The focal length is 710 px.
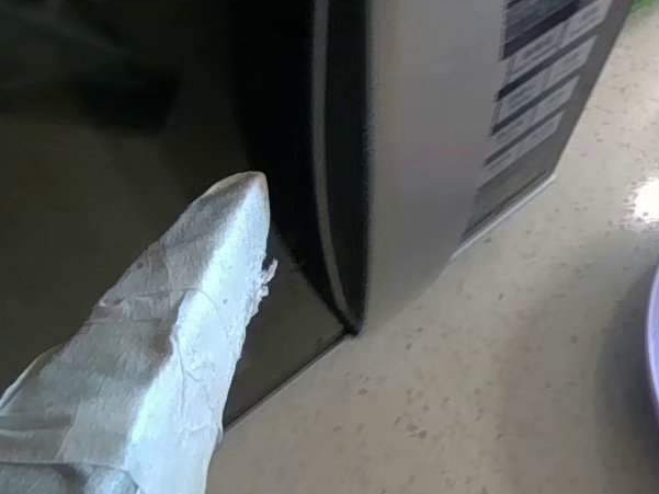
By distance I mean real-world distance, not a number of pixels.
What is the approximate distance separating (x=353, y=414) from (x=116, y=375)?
216 millimetres

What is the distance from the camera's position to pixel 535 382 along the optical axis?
0.983 feet

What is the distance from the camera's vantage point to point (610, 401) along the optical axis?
0.297m

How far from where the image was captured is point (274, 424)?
0.291 metres

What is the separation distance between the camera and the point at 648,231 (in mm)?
327

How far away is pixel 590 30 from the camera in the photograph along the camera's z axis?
0.206 meters

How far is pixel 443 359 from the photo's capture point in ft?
0.990

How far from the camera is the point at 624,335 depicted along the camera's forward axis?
30.7 centimetres

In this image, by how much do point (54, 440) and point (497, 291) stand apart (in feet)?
0.842

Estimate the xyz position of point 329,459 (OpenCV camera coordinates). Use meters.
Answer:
(0.001, 0.085, 0.286)

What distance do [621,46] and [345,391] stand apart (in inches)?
9.48

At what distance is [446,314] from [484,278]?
0.083 feet

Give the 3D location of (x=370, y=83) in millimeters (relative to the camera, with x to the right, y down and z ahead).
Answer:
(8, -30, 129)

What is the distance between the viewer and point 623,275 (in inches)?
12.53

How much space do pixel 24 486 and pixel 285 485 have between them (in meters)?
0.217

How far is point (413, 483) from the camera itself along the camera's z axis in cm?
28.2

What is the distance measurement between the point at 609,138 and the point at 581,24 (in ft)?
0.533

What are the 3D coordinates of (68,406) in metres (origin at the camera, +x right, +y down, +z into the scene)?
(-0.029, 0.018, 0.084)
